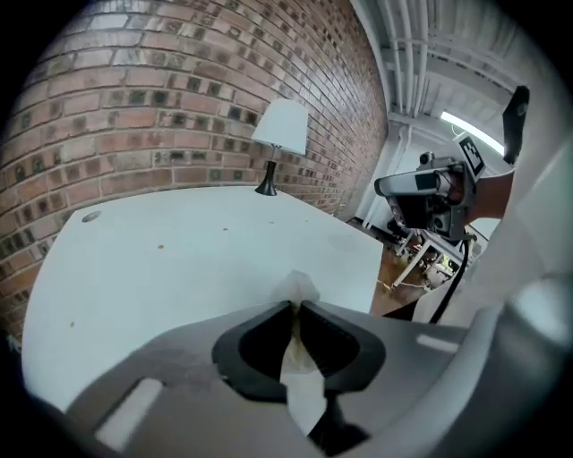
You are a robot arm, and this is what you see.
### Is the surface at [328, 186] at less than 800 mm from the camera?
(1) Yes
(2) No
2

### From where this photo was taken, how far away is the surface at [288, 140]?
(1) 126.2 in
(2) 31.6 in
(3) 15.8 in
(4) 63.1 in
3

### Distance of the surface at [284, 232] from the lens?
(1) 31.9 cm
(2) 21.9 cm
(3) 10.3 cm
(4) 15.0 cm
1

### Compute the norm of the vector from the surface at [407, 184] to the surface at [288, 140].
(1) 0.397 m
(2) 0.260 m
1

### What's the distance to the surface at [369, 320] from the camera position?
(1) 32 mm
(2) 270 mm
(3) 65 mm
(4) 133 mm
3

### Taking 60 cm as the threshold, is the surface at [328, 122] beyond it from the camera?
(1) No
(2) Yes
2

